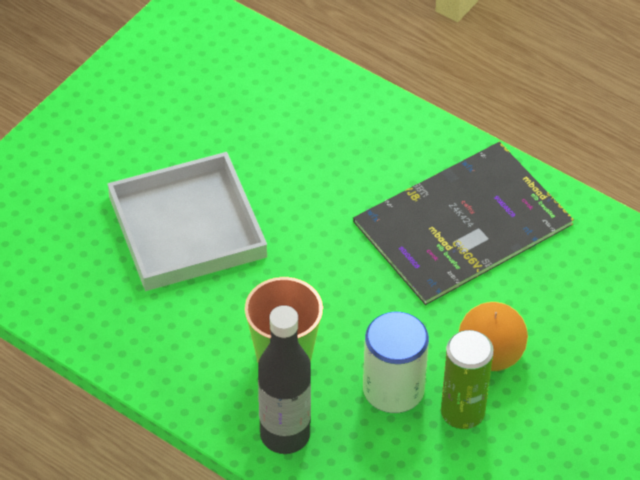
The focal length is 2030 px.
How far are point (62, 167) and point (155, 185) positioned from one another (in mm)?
127

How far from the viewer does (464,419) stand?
2.365 meters

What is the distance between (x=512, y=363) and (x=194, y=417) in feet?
1.255

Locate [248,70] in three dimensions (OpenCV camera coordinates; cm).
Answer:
(-9.7, -22.9, 274.0)

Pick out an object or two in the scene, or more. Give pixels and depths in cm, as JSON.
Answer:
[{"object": "book", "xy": [462, 222], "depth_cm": 256.6}]

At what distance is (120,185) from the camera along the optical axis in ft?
8.479

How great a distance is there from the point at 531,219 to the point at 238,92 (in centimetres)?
43.9

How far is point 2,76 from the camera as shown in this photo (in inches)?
156.97

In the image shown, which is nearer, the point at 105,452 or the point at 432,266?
the point at 432,266

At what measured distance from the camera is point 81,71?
2.737 meters

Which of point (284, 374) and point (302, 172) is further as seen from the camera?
point (302, 172)

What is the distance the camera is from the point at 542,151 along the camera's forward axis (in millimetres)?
3877

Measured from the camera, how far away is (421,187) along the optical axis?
2.602 m

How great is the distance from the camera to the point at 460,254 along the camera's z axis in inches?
99.79

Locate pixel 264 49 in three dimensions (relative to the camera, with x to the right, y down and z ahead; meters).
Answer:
(-0.076, -0.260, 2.764)

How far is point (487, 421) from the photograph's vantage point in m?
2.394

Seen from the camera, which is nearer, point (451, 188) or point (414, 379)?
point (414, 379)

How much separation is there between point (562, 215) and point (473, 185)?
12.1 centimetres
